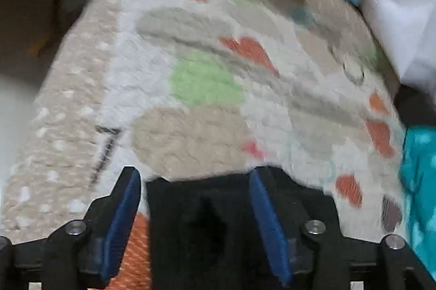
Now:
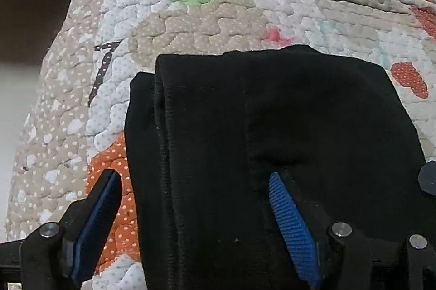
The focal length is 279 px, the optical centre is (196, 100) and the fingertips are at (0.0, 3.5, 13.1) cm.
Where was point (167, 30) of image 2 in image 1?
[166, 129]
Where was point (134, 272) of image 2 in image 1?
out of view
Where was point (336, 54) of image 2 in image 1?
[295, 170]
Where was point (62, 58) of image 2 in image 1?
[60, 124]
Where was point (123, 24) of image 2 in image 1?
[127, 110]
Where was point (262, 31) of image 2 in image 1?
[242, 141]
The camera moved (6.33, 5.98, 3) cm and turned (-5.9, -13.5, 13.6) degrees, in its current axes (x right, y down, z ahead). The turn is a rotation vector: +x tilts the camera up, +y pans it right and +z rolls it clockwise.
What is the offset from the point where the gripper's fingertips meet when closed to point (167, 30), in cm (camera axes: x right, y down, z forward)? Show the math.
Match in image 1: (166, 129)
Lens distortion: small
Corrected for the turn = (166, 129) rotated by (5.9, 13.5, -13.6) degrees = (236, 99)
Shift in x = 236 - 167 = 69 px
Pixels from centre = 236 - 196 = 40 px
Depth = (focal length * move right - pixels from centre * move ahead) / shift = (279 * 6.33 - 40 * 3) / 69 = (1766.07 - 120) / 69 = 1646.07 / 69 = 23.9 cm
Right of the camera ≈ -2.5 cm
Down from the camera ≈ -6.2 cm
From the fingertips = (right, down, depth) - fingertips = (-2.5, -6.2, 23.9) - (0.0, 3.5, 13.1) = (-2.5, -9.7, 10.8) cm
Between the fingers? no
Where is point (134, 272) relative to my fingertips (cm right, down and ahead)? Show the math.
Match in image 1: out of view, so can't triangulate
Depth ≈ 13.6 cm
Right of the camera ≈ -3.6 cm
Down from the camera ≈ 10.0 cm
From the fingertips = (right, down, depth) - fingertips = (-3.6, 10.0, 13.6) - (0.0, 3.5, 13.1) = (-3.6, 6.5, 0.5) cm
Between the fingers? no
